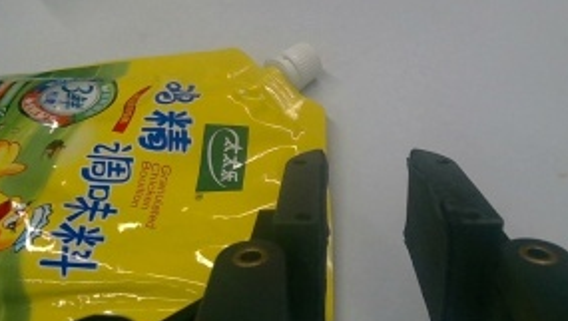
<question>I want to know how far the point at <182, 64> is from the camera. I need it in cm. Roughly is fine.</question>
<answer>23</answer>
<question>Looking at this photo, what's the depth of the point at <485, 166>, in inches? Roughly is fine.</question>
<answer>7</answer>
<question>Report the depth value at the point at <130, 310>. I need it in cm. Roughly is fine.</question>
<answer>15</answer>
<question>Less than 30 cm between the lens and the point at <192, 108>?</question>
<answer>yes</answer>
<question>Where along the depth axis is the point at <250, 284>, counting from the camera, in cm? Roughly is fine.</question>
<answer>7</answer>
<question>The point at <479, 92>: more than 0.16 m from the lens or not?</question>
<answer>yes</answer>
